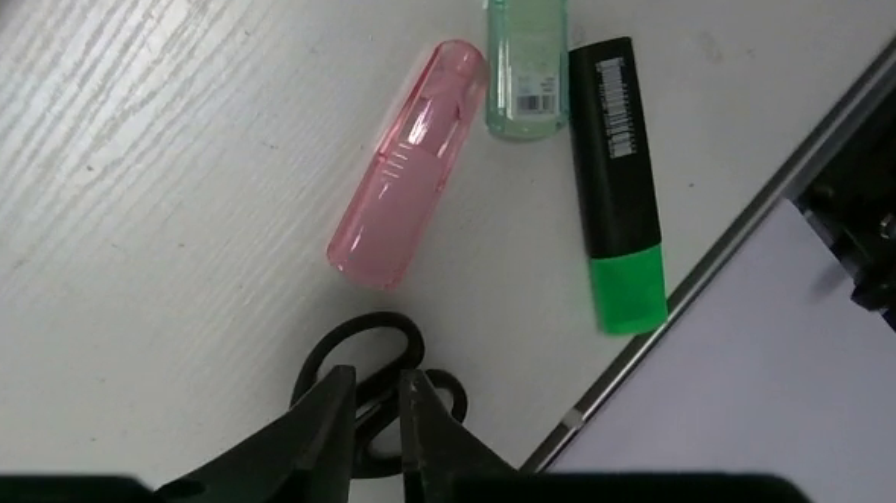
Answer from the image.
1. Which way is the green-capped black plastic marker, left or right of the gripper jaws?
Right, as far as I can tell.
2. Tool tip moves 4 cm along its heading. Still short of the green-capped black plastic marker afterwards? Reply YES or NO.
YES
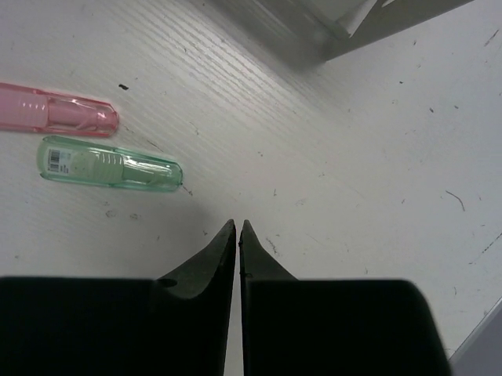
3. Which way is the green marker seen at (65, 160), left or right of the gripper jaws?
Left, as far as I can tell.
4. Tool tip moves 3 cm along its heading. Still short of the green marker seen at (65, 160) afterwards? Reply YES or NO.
YES
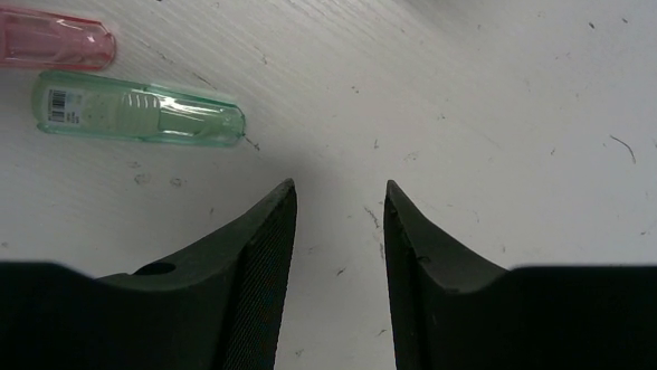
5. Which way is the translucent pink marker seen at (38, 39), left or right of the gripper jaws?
Left, as far as I can tell.
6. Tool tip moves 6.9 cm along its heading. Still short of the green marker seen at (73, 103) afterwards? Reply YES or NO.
NO
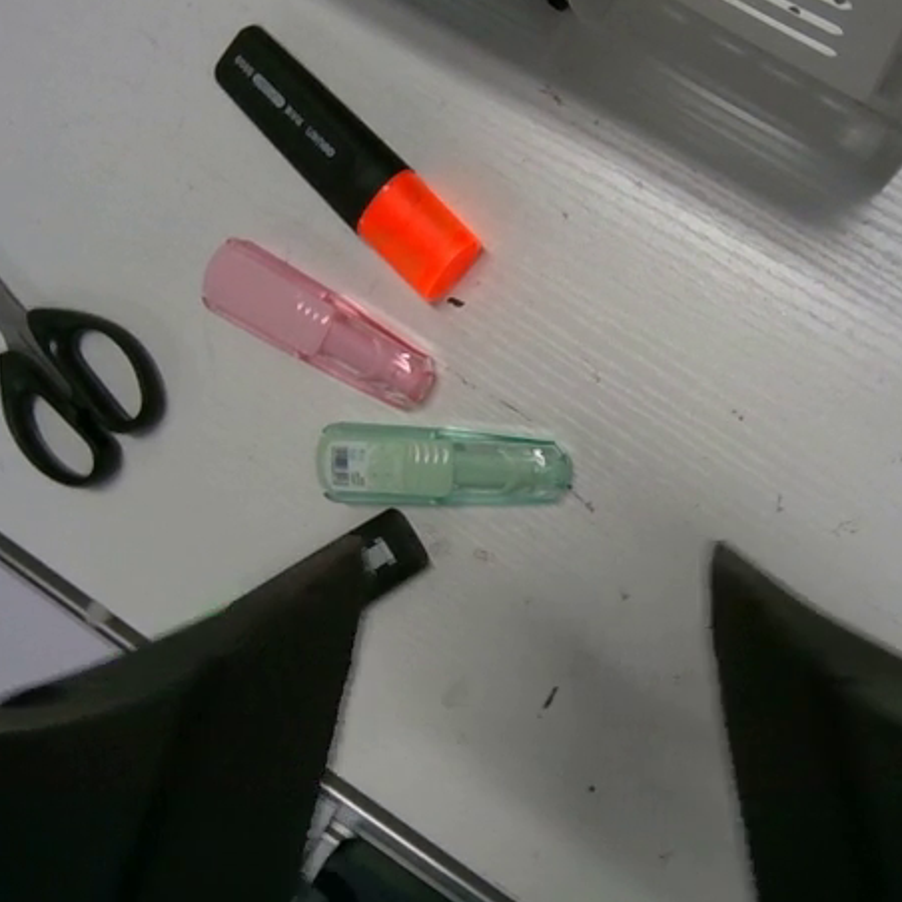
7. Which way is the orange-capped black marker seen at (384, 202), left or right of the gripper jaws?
Left, as far as I can tell.
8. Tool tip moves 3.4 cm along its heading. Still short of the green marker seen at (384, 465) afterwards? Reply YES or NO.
YES
